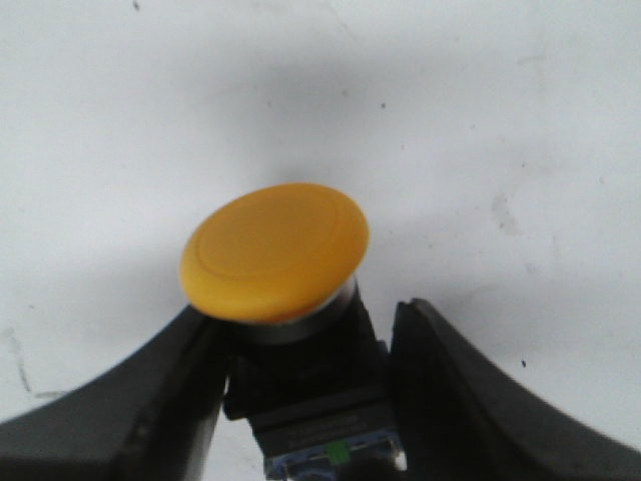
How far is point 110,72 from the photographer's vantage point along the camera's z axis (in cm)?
16.6

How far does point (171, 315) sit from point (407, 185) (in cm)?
9.8

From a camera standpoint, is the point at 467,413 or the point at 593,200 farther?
the point at 593,200

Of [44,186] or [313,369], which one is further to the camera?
[44,186]

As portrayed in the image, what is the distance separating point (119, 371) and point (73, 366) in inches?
4.72

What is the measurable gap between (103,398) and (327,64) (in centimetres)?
12.9

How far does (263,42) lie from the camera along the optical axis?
0.166 m

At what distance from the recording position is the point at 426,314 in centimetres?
10.3

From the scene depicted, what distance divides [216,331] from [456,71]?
0.395 feet

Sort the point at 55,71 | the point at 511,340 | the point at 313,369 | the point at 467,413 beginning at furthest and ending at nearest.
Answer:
the point at 511,340
the point at 55,71
the point at 313,369
the point at 467,413

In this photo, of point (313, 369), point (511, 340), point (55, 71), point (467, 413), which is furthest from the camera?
point (511, 340)

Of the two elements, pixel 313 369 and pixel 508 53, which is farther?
pixel 508 53

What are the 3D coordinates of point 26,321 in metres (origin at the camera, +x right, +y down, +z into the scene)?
(-0.107, 0.037, 0.179)

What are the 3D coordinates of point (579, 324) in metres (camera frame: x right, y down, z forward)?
(0.098, 0.040, 0.188)

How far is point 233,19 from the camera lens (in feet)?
0.540

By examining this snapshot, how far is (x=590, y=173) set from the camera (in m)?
0.179

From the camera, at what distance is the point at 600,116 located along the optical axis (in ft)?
0.575

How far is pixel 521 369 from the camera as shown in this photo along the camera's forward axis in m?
0.190

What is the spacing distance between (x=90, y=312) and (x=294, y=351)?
4.33 inches

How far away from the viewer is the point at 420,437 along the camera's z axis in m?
0.101

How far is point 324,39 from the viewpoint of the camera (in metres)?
0.167

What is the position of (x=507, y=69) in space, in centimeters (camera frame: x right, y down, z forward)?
(6.4, -5.1, 17.1)

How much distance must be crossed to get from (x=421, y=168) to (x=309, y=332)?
9.4 centimetres
